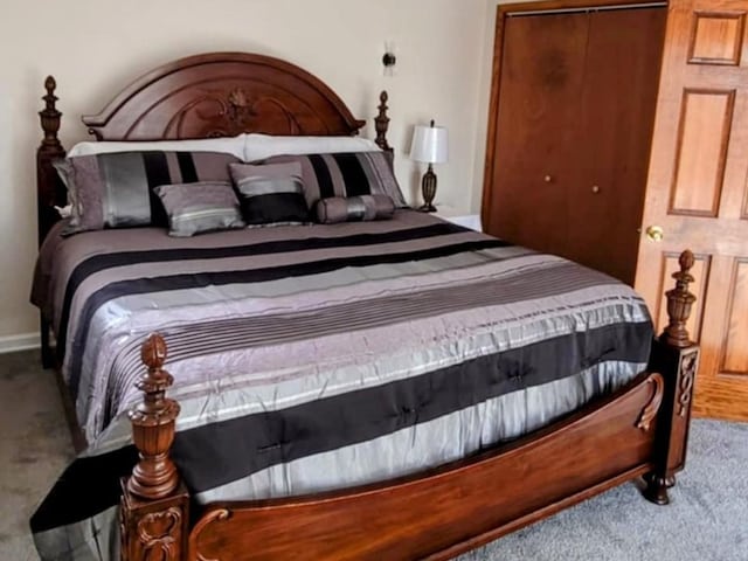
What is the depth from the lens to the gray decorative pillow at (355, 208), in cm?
350.0
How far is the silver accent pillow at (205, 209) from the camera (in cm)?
316.0
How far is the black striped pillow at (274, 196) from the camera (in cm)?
336.3
